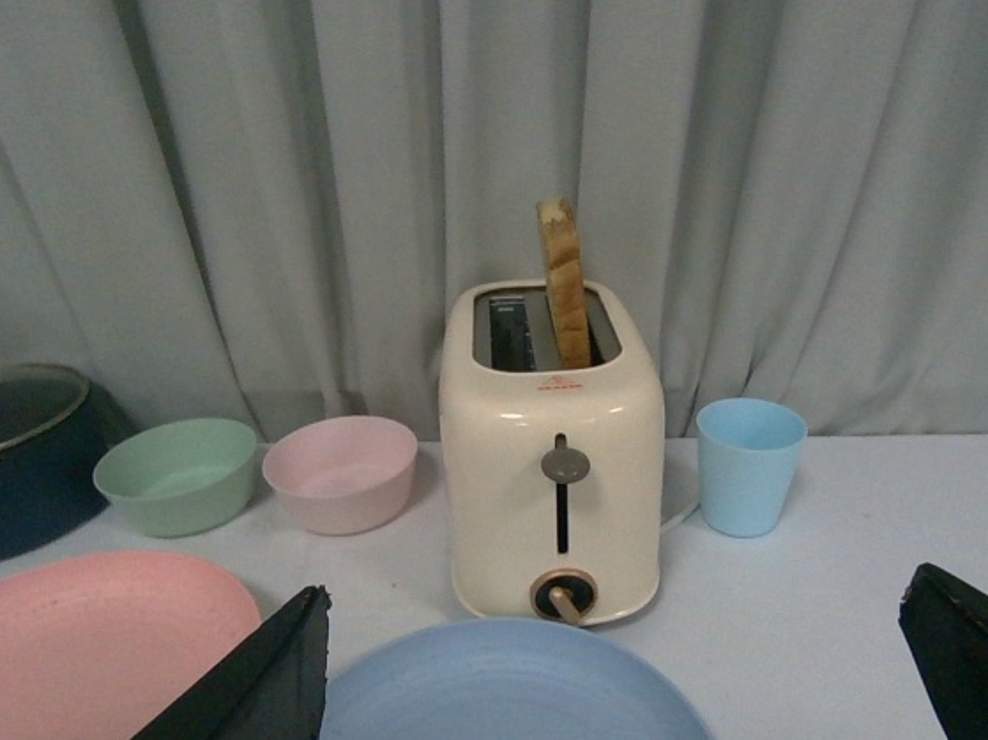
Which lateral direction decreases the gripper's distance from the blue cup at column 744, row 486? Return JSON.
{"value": "right"}
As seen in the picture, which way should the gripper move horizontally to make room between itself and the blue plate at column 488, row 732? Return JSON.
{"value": "right"}
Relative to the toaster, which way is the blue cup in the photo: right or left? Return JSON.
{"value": "right"}
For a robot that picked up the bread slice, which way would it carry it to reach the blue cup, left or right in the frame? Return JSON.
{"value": "right"}
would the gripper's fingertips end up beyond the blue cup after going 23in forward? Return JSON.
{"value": true}
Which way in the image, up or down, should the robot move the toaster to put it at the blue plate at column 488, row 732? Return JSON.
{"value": "down"}
